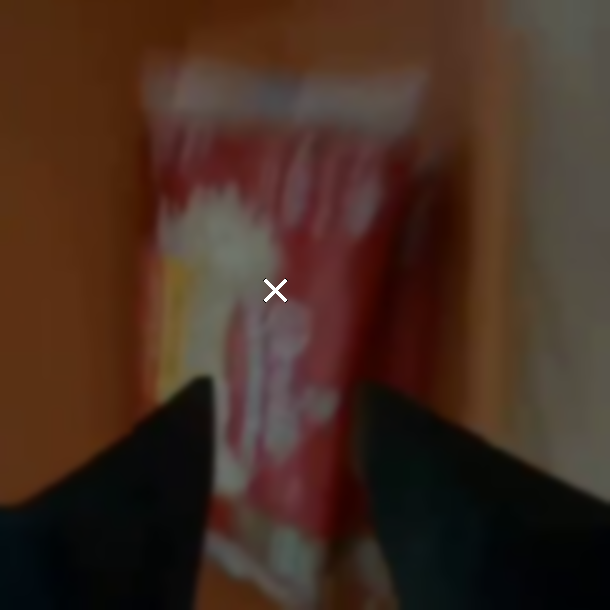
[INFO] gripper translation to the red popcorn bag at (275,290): 0 centimetres to the left, 0 centimetres up, 6 centimetres forward.
